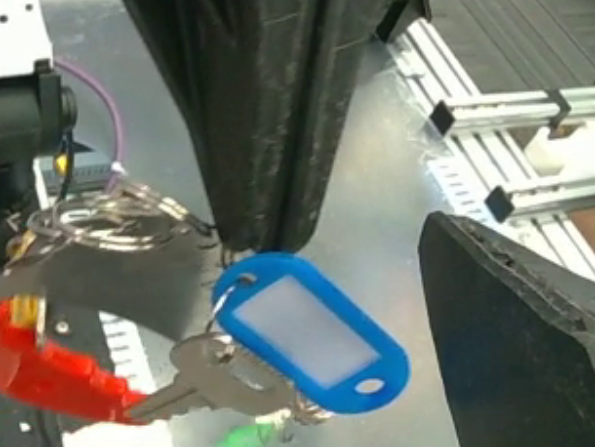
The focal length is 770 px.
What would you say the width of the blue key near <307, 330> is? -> Approx. 0.8 inches
